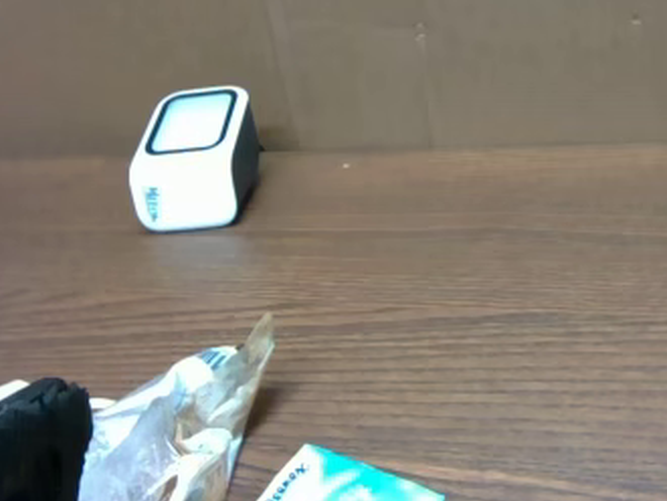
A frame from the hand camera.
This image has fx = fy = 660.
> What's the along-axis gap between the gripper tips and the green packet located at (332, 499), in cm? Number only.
11.4
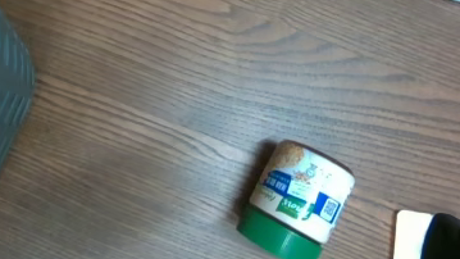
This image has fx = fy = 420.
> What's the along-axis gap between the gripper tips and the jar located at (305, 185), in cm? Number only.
17.7
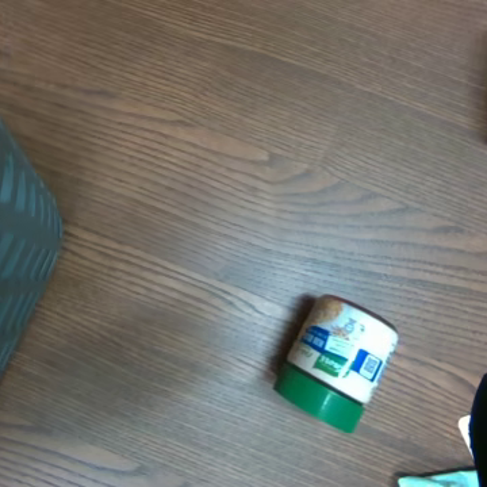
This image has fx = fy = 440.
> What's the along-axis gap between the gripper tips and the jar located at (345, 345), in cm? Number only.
17.6
